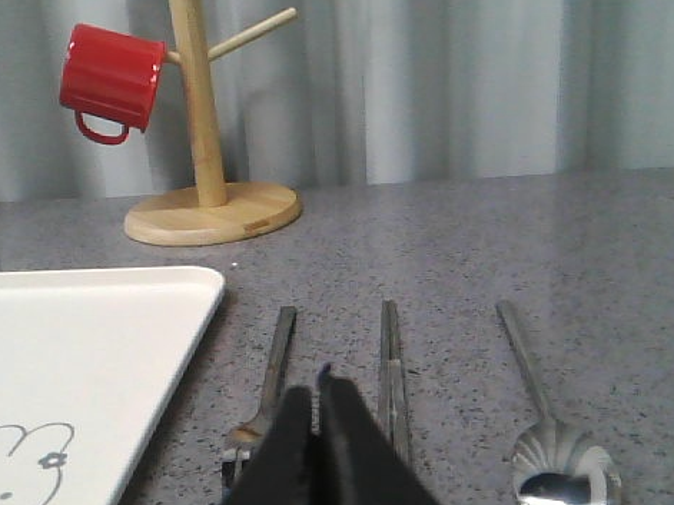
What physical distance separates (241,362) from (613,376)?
7.03 inches

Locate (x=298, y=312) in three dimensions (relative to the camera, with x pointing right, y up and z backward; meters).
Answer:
(-0.023, -0.035, -0.413)

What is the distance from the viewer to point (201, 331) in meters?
0.37

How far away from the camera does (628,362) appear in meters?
0.34

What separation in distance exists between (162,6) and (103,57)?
0.520 ft

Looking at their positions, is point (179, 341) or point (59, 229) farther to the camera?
point (59, 229)

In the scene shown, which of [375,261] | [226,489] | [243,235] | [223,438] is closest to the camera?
[226,489]

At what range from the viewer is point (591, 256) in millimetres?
470

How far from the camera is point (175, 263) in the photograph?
1.645 feet

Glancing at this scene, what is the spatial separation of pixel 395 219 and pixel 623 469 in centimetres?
31.6

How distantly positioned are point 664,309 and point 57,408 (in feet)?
1.04

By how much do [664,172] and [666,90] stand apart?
0.07 metres

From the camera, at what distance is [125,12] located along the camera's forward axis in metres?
0.62

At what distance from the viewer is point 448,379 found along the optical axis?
0.34 meters

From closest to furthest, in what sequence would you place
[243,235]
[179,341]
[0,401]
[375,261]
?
[0,401]
[179,341]
[375,261]
[243,235]

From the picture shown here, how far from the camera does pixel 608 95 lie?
0.65m

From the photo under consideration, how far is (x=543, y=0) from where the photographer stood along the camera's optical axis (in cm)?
61.4

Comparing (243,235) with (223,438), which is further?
(243,235)

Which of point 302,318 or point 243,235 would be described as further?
point 243,235

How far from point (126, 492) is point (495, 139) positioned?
1.622 ft

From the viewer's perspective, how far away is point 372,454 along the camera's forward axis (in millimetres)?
89

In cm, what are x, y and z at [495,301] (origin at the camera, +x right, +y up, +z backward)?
(9.2, -2.8, -41.5)

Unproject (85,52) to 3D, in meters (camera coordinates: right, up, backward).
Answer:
(-0.182, 0.145, -0.503)
